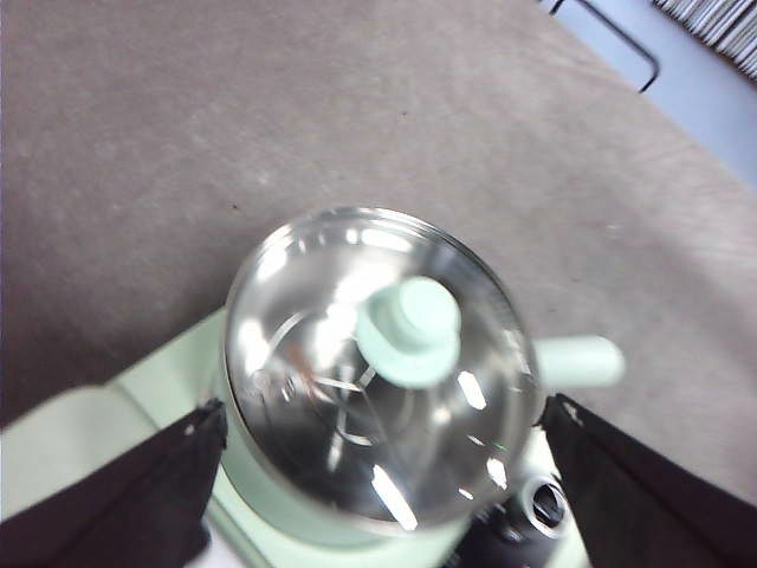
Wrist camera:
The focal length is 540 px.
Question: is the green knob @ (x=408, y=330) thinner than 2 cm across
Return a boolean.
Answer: false

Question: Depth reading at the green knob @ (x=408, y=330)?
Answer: The z-distance from the camera to the green knob @ (x=408, y=330) is 22.3 cm.

